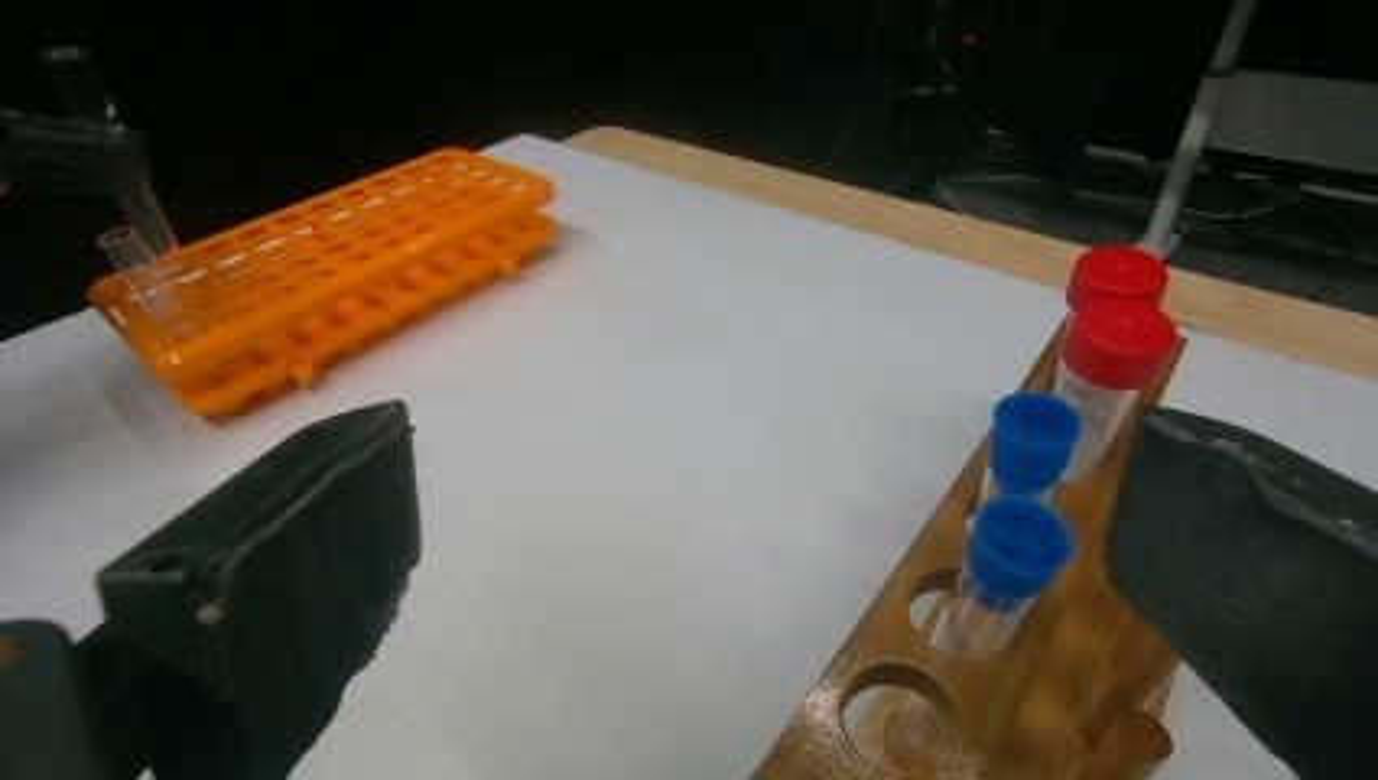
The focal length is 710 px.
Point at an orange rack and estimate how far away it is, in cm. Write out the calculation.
Pixel: (300, 284)
Edge pixels: (139, 356), (549, 199)
Apparent span = √((549 − 139)² + (356 − 199)²) = 439 px
Actual span ≈ 23.1 cm
Distance = focal length × actual span ÷ apparent span = 710 × 23.1 ÷ 439 = 37.4 cm
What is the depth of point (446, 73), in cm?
108.7
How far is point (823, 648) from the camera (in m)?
0.242
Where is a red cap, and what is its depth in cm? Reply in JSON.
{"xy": [1122, 333], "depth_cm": 15.3}
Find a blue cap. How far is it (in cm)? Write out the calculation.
Pixel: (1022, 534)
Edge pixels: (1007, 596), (1031, 502)
Apparent span = √((1031 − 1007)² + (596 − 502)²) = 97 px
Actual span ≈ 1.8 cm
Distance = focal length × actual span ÷ apparent span = 710 × 1.8 ÷ 97 = 13.2 cm
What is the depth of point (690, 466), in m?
0.313
